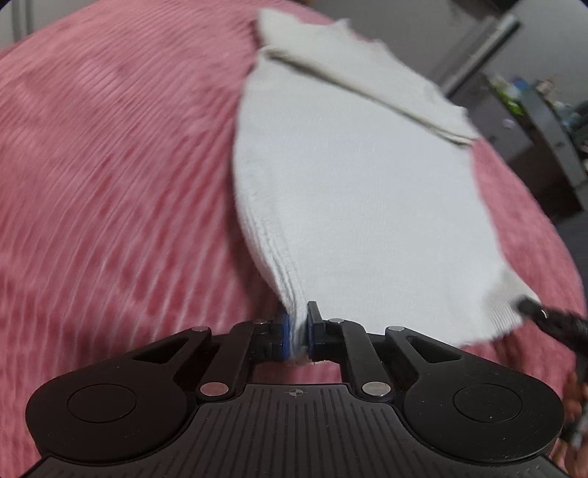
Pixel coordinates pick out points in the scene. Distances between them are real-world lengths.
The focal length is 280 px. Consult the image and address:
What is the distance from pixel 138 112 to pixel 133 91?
3.6 centimetres

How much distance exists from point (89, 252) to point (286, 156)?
0.596ft

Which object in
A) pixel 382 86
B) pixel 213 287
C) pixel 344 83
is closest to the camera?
pixel 213 287

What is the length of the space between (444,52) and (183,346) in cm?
201.0

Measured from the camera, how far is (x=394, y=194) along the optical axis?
0.926 feet

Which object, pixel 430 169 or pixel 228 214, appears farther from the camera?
pixel 430 169

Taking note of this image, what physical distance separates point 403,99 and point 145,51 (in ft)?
1.281

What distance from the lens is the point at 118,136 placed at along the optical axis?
188 mm

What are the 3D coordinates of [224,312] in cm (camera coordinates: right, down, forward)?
(-4.5, 4.5, 17.2)

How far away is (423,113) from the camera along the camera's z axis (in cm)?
38.1

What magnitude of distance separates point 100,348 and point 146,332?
0.111 feet

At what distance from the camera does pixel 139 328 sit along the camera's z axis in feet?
0.475

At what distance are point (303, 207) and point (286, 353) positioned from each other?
0.465ft

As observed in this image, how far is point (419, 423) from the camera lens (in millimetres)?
47

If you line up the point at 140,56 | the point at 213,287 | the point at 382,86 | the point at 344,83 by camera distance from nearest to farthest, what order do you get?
1. the point at 213,287
2. the point at 140,56
3. the point at 344,83
4. the point at 382,86

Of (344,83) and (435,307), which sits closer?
(435,307)

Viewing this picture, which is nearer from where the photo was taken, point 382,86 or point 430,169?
point 430,169

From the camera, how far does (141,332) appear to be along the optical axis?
0.144m

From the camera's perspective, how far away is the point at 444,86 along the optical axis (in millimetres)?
1252

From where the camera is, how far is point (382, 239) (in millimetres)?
250

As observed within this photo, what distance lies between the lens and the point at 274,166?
23.1 centimetres

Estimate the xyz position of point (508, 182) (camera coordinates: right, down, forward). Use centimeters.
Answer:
(50.1, -14.4, 48.8)

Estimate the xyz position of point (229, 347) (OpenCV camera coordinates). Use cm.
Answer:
(-2.1, 3.3, 8.2)
